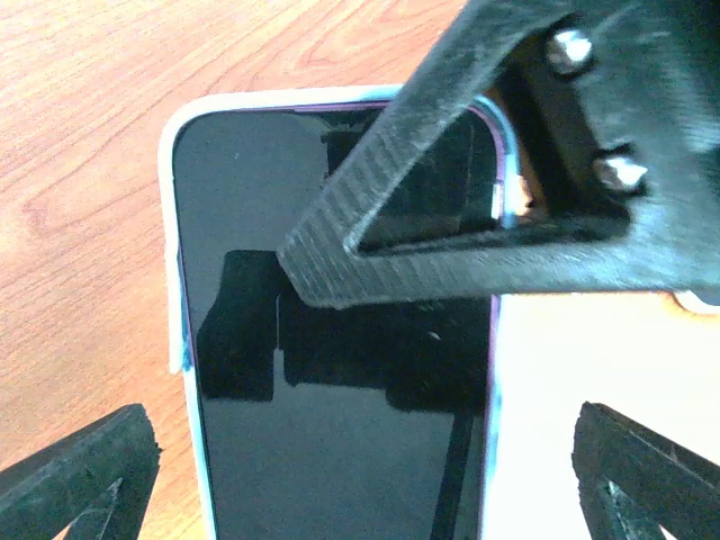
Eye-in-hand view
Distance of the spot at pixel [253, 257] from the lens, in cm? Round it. 10 cm.
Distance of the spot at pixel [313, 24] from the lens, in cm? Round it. 30 cm.
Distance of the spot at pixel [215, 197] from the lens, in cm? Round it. 10 cm.
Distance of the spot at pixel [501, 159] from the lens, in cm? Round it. 9 cm.
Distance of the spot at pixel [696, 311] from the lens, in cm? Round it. 28 cm.
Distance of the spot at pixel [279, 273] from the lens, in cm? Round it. 10 cm.
